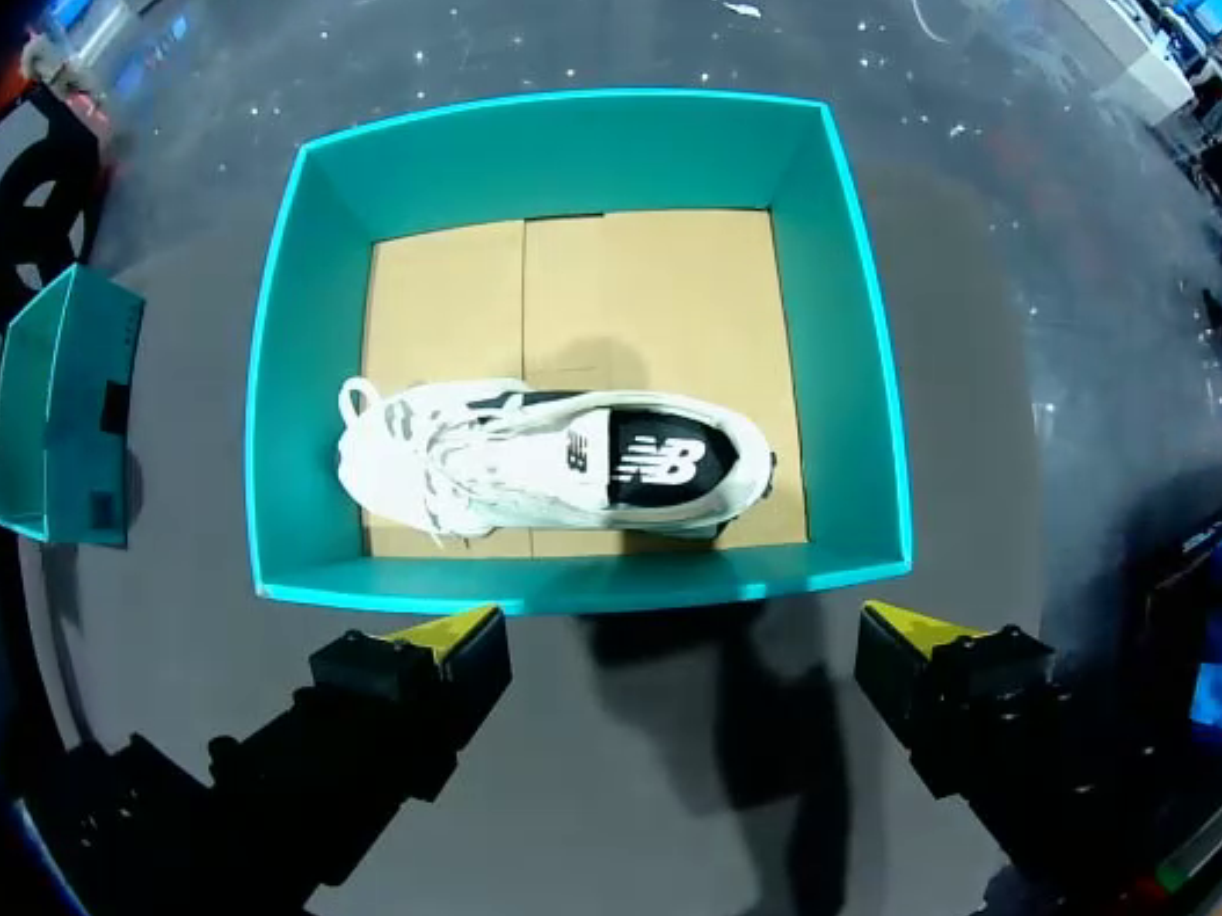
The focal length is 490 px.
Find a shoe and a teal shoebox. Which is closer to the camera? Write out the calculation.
Shoe: pixel (495, 453), depth ≈ 25.8 cm
Teal shoebox: pixel (617, 147), depth ≈ 29.9 cm
Depths: 25.8 < 29.9
Closer: shoe
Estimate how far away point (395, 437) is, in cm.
27.7
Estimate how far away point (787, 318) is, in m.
0.383
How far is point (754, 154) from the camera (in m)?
0.317
